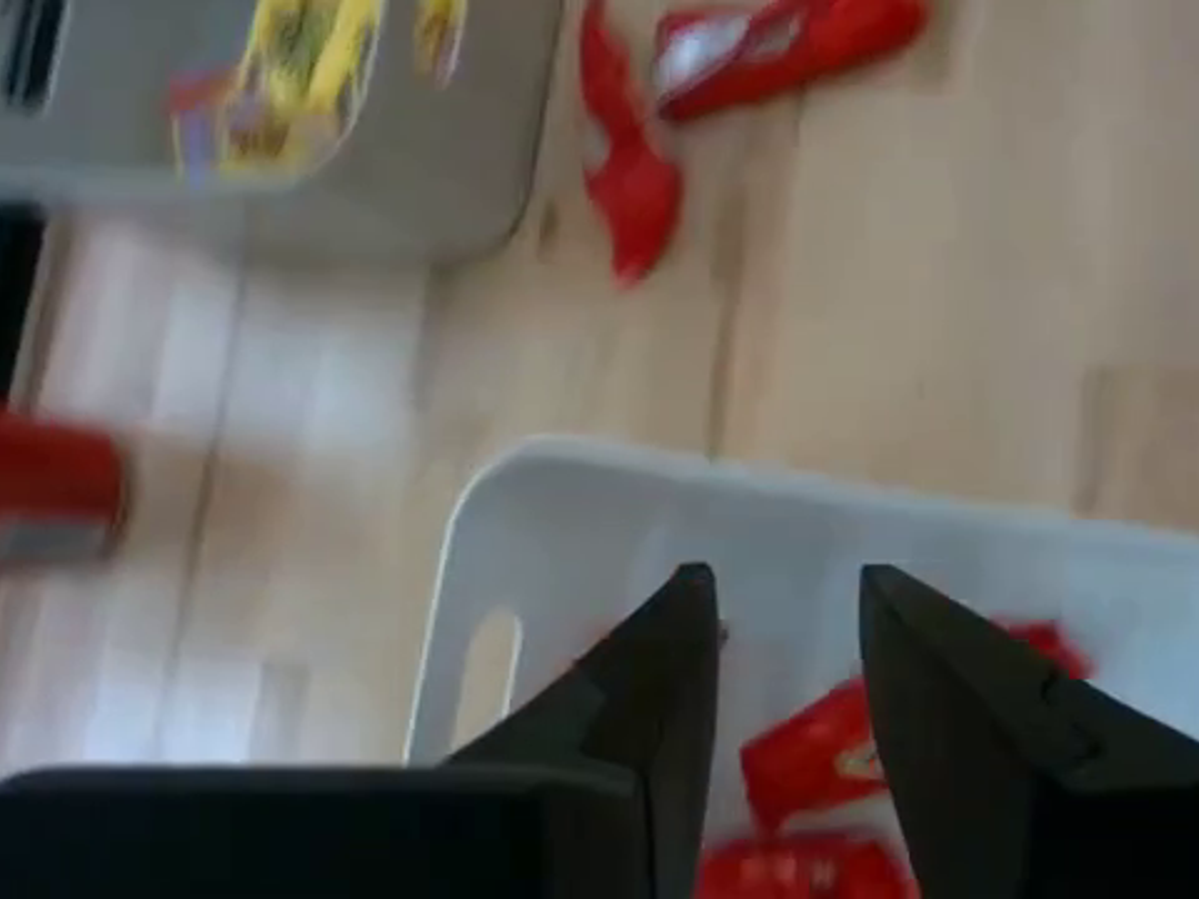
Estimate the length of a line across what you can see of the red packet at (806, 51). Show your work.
Physical size ≈ 7.7 cm
Edge pixels: (656, 66), (909, 41)
Size in pixels = √((909 − 656)² + (66 − 41)²) = 254 px
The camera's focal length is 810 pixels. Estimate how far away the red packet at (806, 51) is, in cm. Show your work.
Distance from the camera = focal length × physical size / size in pixels = 810 × 7.7 / 254 = 24.6 cm
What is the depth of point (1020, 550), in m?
0.210
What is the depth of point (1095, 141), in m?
0.219
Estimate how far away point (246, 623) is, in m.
0.301
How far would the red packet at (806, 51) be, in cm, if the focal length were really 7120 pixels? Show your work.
Distance from the camera = focal length × physical size / size in pixels = 7120 × 7.7 / 254 = 215.8 cm
